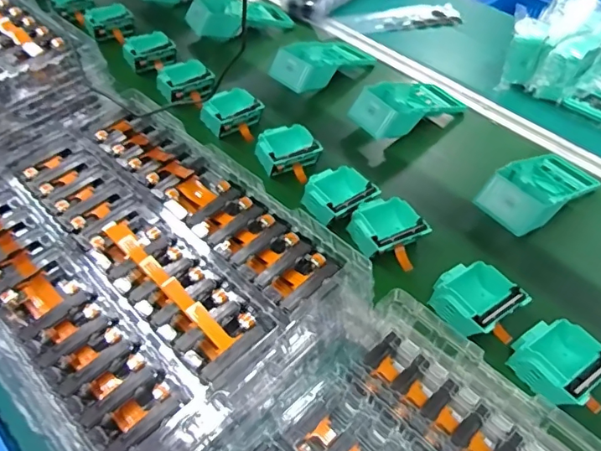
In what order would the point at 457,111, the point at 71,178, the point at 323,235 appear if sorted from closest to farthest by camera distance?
the point at 323,235 < the point at 71,178 < the point at 457,111

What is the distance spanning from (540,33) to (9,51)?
2.431 ft

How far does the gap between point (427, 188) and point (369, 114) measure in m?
0.139

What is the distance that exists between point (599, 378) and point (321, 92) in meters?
0.583

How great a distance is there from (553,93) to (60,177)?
2.386ft

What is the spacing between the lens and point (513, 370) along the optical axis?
45.7 centimetres

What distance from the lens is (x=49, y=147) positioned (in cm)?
55.9

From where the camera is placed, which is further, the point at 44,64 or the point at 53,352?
the point at 44,64

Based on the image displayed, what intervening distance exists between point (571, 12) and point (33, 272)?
0.836 metres

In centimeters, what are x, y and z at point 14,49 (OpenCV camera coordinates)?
(-31.0, -18.9, 54.8)

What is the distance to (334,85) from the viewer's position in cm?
83.2

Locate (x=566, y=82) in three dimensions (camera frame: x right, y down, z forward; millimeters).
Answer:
(420, -222, 759)

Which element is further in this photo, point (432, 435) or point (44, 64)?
point (44, 64)

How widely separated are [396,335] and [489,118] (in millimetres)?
491

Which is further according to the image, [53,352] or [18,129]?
[18,129]

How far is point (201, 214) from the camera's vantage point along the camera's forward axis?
46.1 centimetres

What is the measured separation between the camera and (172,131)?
539 mm

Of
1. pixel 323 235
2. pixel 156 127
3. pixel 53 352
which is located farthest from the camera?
pixel 156 127

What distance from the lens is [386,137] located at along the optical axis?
70.4 cm

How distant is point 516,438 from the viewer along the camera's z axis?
364 mm

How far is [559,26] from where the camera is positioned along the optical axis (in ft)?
2.529

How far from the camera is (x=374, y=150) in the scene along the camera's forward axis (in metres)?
0.723

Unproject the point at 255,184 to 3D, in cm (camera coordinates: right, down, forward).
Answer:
(-4.5, -3.9, 48.6)
